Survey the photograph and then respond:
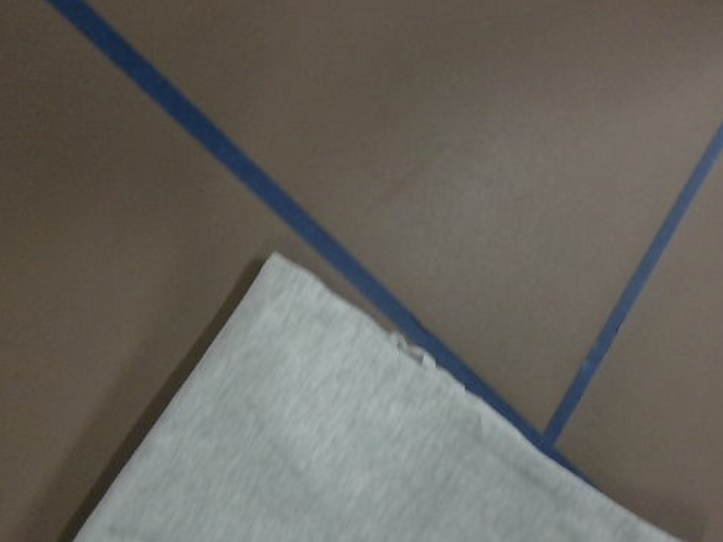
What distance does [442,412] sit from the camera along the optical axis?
31.2 cm

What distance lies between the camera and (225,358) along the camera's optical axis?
283 mm

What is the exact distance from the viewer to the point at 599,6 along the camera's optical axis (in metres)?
0.382

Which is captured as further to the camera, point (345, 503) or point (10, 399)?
point (345, 503)

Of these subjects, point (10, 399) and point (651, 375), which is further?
point (651, 375)

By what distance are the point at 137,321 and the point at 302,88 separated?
0.407ft

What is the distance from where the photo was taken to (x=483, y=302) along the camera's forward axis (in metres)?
0.341

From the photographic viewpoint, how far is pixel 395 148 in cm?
32.4

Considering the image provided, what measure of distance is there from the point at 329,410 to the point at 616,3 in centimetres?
27.8

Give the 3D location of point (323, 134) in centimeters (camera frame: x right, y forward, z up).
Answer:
(-1.7, 30.9, 6.1)

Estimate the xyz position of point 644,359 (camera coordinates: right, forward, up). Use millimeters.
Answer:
(160, 384, -50)

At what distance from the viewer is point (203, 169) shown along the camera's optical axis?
28.6 cm

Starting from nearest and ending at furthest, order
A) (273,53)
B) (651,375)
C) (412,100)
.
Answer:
(273,53), (412,100), (651,375)

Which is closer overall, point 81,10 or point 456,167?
point 81,10

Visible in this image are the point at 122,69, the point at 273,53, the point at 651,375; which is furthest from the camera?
the point at 651,375

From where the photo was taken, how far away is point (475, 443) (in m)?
0.315

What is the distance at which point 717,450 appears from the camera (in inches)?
15.93

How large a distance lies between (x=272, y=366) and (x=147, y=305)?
0.057 m

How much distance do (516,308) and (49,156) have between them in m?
0.226

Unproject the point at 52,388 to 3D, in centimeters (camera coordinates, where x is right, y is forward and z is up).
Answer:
(-11.8, 25.7, -4.5)

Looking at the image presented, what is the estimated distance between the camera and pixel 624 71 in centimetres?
38.7

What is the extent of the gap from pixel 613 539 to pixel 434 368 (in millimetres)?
130

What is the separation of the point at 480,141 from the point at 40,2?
0.665 ft
